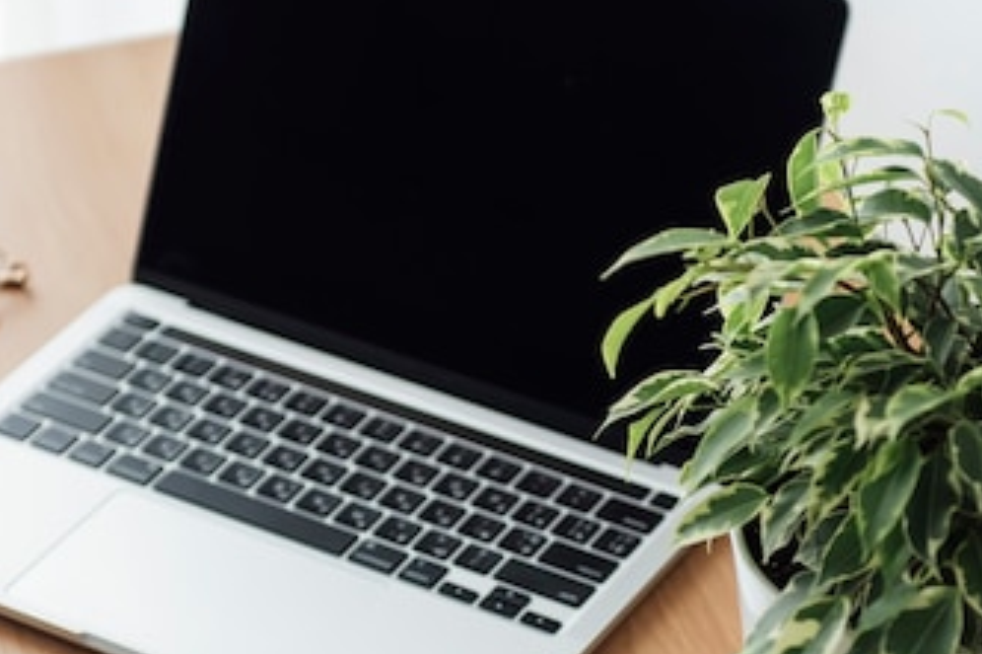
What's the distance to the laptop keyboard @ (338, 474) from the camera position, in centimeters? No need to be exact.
roughly 144 cm
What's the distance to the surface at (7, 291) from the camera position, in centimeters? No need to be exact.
roughly 158 cm
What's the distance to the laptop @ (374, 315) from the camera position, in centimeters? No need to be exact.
roughly 150 cm
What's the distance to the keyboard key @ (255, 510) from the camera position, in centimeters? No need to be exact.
roughly 143 cm
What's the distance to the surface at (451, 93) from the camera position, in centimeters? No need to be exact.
roughly 147 cm
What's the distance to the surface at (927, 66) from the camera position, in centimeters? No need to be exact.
roughly 153 cm
